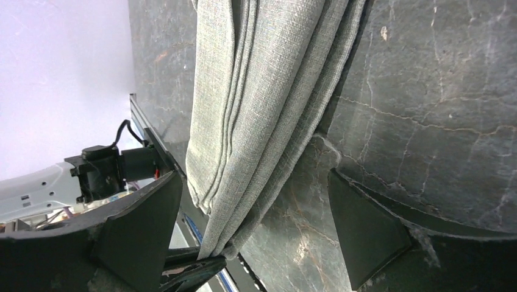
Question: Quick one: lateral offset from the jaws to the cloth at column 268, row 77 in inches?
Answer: right: 0.3 in

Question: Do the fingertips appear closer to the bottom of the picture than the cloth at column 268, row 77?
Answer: yes

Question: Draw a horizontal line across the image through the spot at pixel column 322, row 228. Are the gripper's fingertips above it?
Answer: yes

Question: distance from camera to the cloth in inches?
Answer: 5.3 in

